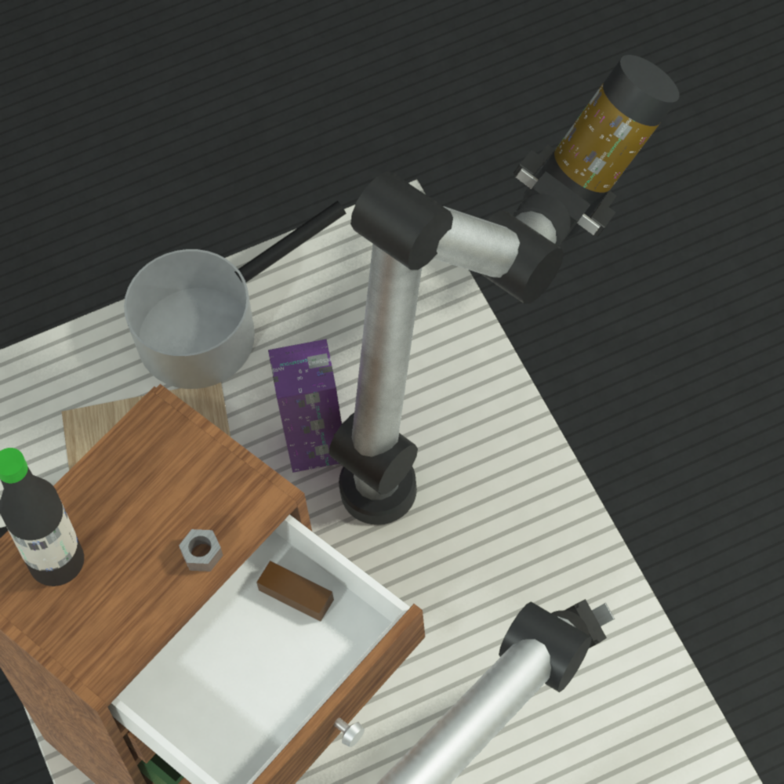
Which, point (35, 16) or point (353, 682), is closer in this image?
point (353, 682)

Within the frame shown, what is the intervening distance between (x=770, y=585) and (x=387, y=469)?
1.199m

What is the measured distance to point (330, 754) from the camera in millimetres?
2522

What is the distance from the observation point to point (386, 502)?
2648mm

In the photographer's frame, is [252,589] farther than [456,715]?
Yes

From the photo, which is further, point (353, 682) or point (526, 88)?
point (526, 88)

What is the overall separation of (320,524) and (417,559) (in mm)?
139

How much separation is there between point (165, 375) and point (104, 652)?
2.413ft

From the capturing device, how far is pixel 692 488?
11.859 ft

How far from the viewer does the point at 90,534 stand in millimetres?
2158

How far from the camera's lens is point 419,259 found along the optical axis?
224.1cm

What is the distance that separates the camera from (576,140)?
8.416ft

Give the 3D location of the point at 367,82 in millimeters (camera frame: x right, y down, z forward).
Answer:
(-50, -626, 4093)

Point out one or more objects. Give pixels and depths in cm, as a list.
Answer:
- box (306, 402): 255.7 cm
- pot (202, 309): 284.2 cm

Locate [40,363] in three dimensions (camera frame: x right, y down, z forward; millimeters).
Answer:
(-490, -40, 2820)

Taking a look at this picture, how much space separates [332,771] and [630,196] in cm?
173.5

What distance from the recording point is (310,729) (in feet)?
6.738

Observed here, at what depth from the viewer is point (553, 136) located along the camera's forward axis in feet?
13.137
